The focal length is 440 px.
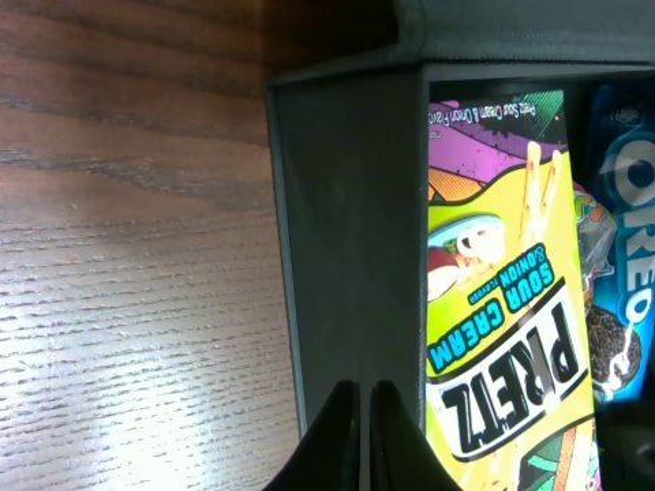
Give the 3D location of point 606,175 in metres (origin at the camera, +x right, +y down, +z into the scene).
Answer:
(0.128, -0.032, 0.193)

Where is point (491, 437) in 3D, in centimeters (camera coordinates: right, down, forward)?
(5.3, 6.2, 13.9)

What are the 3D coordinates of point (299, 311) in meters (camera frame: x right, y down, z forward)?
(-0.010, 0.024, 0.165)

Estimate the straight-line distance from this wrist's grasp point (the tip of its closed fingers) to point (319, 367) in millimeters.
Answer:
61

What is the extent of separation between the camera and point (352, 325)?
12.4cm

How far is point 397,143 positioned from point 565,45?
0.042 metres

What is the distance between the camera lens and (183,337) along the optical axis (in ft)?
0.515

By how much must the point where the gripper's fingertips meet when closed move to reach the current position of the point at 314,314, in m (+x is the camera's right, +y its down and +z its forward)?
(-0.011, -0.011, 0.056)

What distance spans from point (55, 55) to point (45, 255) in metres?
0.055

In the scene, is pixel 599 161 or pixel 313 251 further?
pixel 599 161

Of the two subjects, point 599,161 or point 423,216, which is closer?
point 423,216

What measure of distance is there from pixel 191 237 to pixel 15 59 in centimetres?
6.5

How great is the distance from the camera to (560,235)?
0.142 m

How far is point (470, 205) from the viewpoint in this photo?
12.6cm

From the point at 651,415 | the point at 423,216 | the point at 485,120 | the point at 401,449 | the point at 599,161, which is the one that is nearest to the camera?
the point at 401,449

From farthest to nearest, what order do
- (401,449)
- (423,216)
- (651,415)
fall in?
(651,415), (423,216), (401,449)

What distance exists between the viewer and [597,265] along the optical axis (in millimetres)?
181

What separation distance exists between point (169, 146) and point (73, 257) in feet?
0.142

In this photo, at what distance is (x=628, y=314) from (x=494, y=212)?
0.416ft

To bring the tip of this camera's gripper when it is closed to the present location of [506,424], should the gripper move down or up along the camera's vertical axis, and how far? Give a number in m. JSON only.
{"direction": "down", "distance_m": 0.025}

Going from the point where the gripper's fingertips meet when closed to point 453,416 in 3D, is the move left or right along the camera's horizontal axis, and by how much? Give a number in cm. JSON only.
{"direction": "right", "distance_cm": 3.2}

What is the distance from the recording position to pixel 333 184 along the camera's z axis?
0.391ft

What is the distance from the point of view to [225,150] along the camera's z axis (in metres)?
0.146

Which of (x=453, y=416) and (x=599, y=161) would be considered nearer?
(x=453, y=416)

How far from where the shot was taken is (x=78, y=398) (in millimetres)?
148

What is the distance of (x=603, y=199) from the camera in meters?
0.196

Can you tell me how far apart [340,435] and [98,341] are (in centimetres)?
10.7
